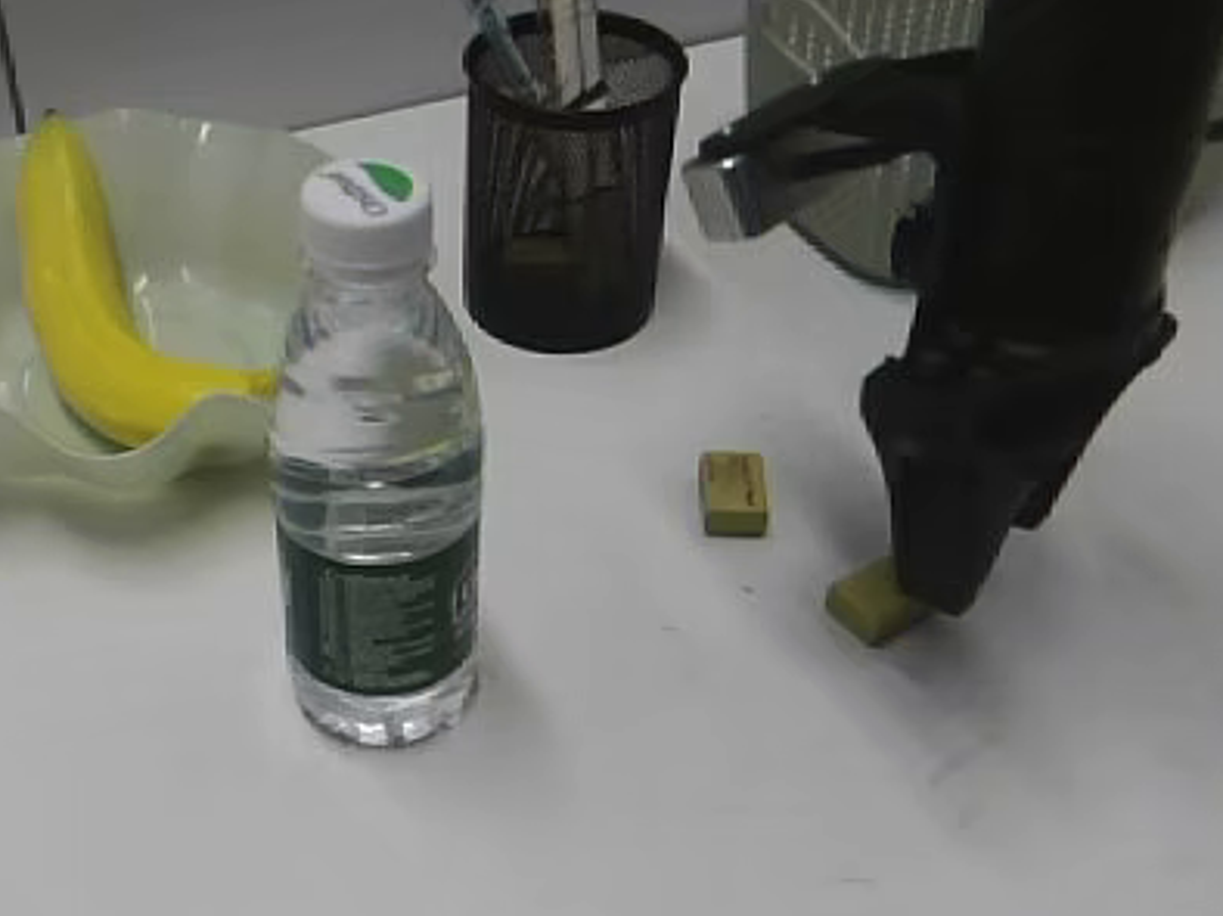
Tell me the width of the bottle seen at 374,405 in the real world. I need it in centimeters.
5.2 cm
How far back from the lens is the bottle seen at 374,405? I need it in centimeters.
36.6 cm
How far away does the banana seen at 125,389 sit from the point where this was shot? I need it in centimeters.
53.0 cm
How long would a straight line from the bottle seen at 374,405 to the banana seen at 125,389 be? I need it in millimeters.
190 mm
